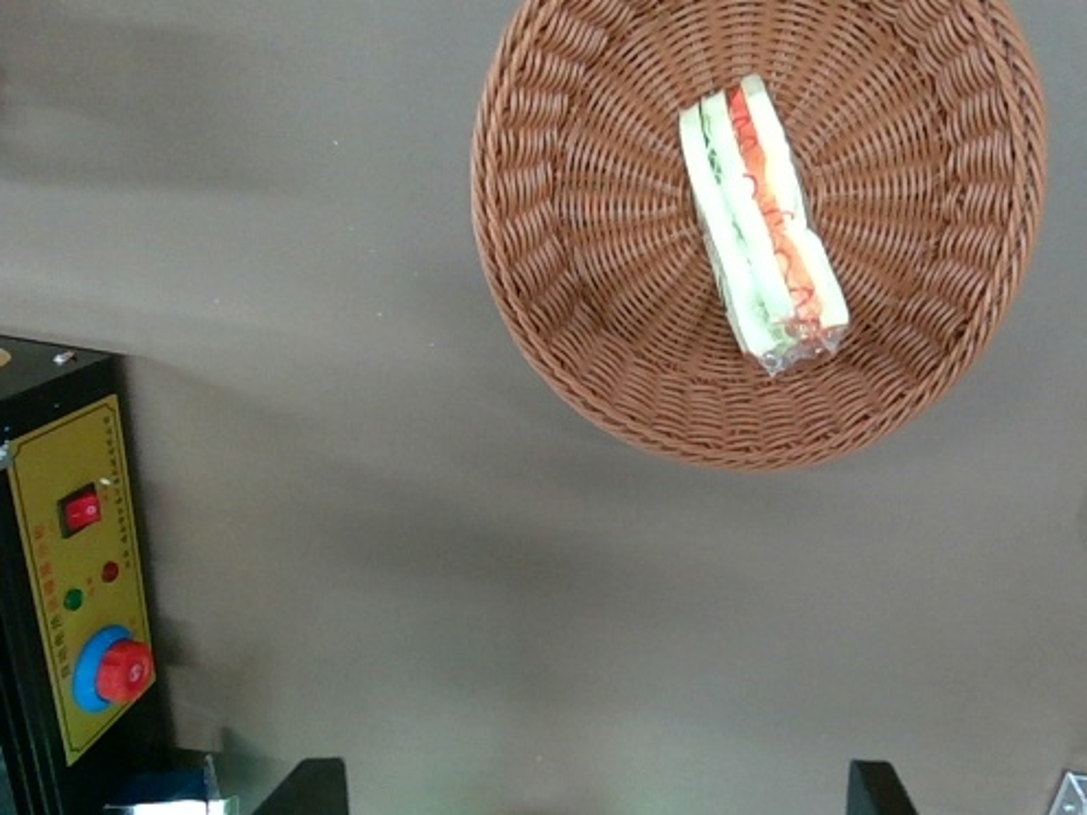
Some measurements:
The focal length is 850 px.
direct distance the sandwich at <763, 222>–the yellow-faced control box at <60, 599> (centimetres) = 47.8
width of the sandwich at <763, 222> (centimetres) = 5.0
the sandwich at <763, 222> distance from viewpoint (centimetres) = 40.4
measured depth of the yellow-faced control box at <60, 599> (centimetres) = 52.2
